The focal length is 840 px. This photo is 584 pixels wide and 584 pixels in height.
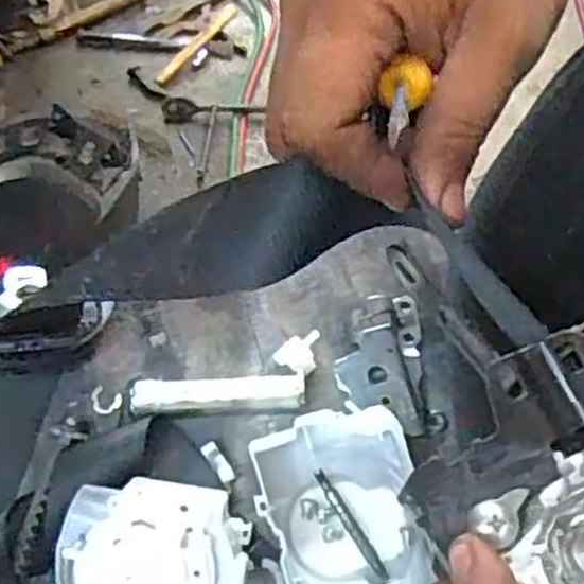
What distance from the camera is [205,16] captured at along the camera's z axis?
1.59m

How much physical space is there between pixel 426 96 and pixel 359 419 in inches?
8.44

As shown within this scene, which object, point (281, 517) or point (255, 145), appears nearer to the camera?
point (281, 517)

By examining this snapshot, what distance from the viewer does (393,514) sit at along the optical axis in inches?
17.61

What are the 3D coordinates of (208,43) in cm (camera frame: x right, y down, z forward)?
(-15.6, -46.1, 155.9)

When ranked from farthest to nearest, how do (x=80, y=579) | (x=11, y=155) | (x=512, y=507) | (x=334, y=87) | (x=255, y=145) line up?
(x=255, y=145) → (x=11, y=155) → (x=80, y=579) → (x=334, y=87) → (x=512, y=507)

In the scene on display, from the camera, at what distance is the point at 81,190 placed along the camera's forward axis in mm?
1088

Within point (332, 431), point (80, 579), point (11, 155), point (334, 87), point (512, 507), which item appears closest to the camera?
point (512, 507)

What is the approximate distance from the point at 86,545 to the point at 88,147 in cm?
78.9

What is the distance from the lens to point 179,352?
47.8cm

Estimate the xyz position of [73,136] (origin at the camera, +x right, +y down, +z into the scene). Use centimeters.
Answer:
(-28.4, -20.2, 108.2)

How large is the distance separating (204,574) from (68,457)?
0.321 ft

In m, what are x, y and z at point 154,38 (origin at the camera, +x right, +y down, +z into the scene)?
(-0.264, -0.486, 1.604)

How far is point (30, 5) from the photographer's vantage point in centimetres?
160.9

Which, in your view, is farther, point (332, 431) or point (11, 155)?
point (11, 155)

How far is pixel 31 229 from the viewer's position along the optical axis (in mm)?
1056

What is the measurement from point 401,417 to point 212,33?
1.26 metres

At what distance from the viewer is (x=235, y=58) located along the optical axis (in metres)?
1.57

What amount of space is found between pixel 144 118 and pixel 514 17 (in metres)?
1.31

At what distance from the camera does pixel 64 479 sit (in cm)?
43.9

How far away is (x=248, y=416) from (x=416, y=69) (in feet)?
0.79

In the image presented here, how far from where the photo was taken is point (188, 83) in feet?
5.07
